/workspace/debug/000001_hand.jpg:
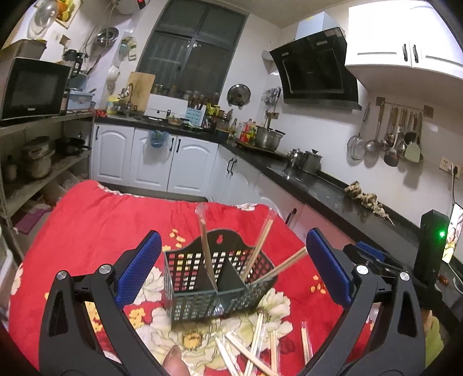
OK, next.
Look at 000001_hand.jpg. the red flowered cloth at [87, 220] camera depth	35.4 centimetres
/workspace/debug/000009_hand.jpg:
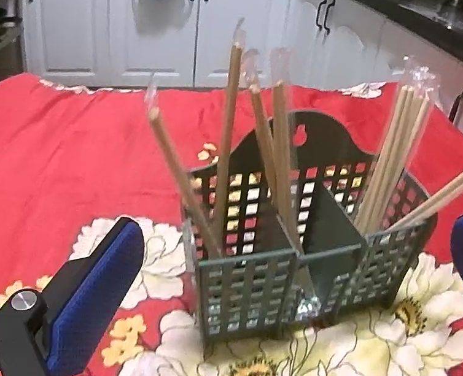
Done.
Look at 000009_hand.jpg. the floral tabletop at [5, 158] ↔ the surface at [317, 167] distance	38.6 centimetres
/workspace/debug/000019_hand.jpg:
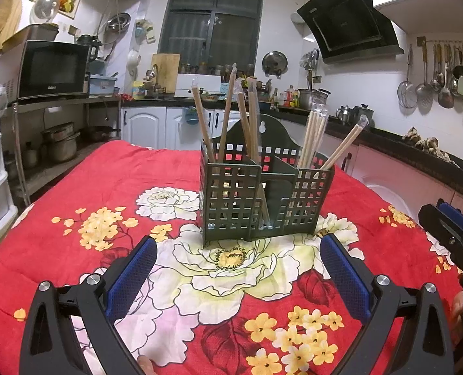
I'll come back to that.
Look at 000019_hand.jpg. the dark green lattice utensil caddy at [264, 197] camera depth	25.5 centimetres
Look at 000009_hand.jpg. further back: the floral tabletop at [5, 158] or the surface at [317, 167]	the floral tabletop at [5, 158]
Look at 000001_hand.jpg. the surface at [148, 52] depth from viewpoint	163.8 centimetres
